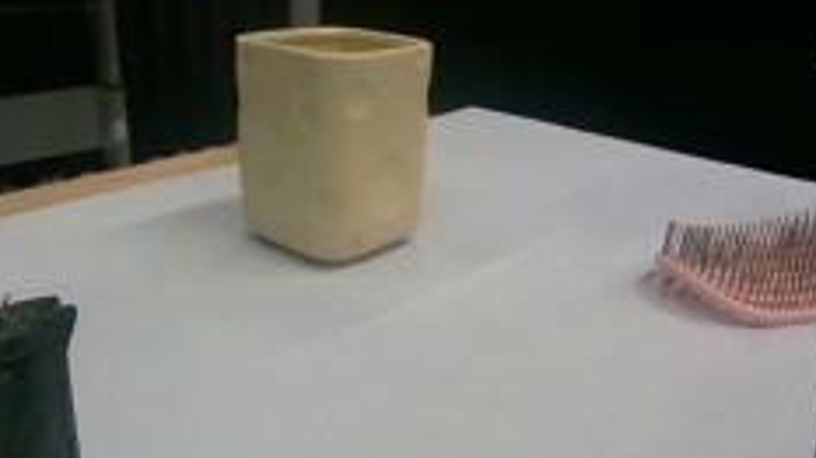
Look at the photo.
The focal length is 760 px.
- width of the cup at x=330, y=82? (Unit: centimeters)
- 9.8 cm
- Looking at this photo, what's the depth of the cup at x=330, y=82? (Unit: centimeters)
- 35.5 cm
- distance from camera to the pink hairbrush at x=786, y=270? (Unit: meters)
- 0.392 m
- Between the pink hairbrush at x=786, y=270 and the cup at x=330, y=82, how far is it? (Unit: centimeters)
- 25.2 cm
